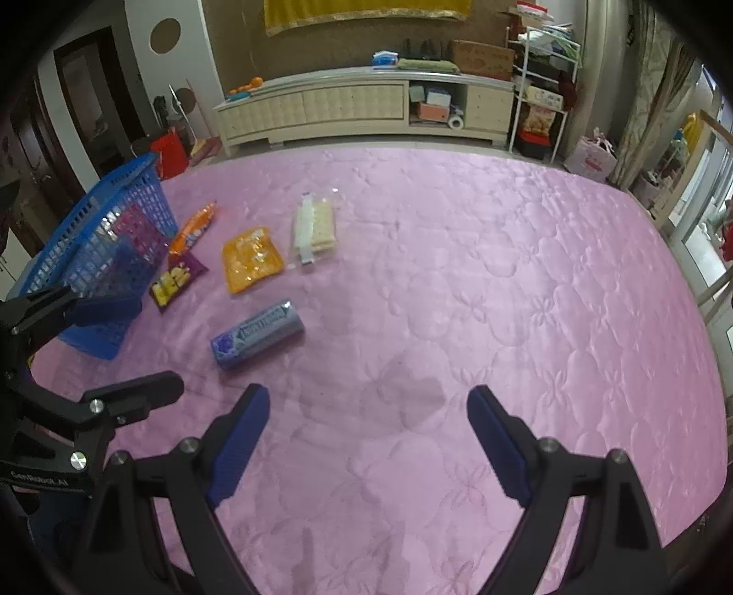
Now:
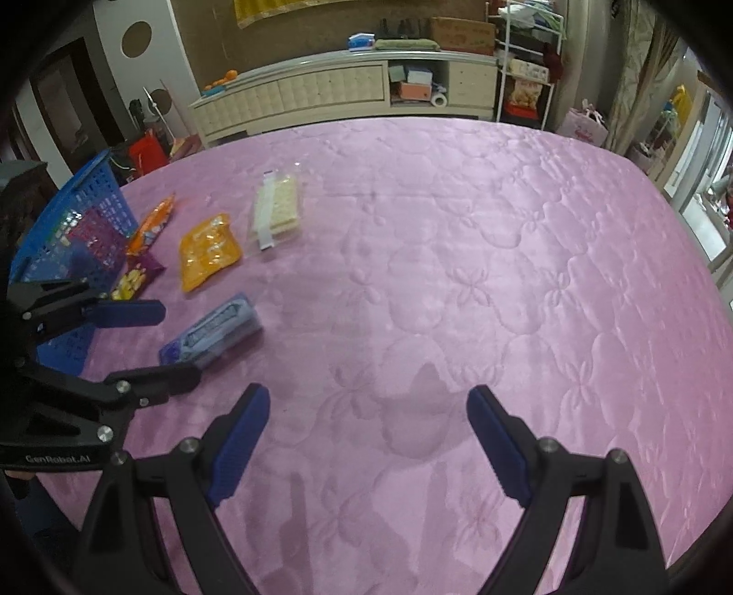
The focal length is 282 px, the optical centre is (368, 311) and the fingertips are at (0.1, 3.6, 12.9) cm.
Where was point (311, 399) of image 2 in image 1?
[343, 386]
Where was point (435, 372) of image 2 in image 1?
[440, 371]
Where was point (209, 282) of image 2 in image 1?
[254, 286]
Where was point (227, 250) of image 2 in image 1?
[271, 260]
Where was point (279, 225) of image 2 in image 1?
[319, 244]
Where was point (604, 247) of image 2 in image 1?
[589, 278]
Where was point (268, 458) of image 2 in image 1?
[305, 431]
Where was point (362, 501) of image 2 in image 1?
[381, 467]
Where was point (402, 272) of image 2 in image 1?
[418, 292]
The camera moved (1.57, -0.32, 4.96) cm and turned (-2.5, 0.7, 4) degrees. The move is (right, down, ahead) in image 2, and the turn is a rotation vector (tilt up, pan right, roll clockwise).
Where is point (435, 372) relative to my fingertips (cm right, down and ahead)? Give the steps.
In image 1: (440, 371)
Lens distortion: small
Without the rotation = (440, 371) rotated by (2.5, -0.7, -4) degrees = (439, 353)
Shift in y = 353 - 372 = -19 px
Pixels from centre = 353 - 311 = 42 px
Depth = (focal length × move down - pixels from centre × move ahead) / shift = (282 × (-0.32) - 42 × 4.96) / (-19) = (-90.24 - 208.32) / (-19) = -298.56 / (-19) = 15.7 cm
Right of the camera ≈ 3.9 cm
Down from the camera ≈ 3.5 cm
From the fingertips = (right, down, depth) - fingertips = (3.9, 3.5, 15.7) - (0.1, 3.6, 12.9) = (3.8, -0.1, 2.8) cm
Between the fingers? no
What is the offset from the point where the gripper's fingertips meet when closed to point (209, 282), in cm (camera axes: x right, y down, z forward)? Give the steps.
In image 1: (254, 286)
Lens distortion: too large to triangulate
Depth by eye ≈ 20.6 cm
Right of the camera ≈ -13.2 cm
Down from the camera ≈ -2.4 cm
From the fingertips = (right, down, depth) - fingertips = (-13.2, -2.4, 20.6) - (0.1, 3.6, 12.9) = (-13.3, -6.0, 7.7) cm
Between the fingers? no
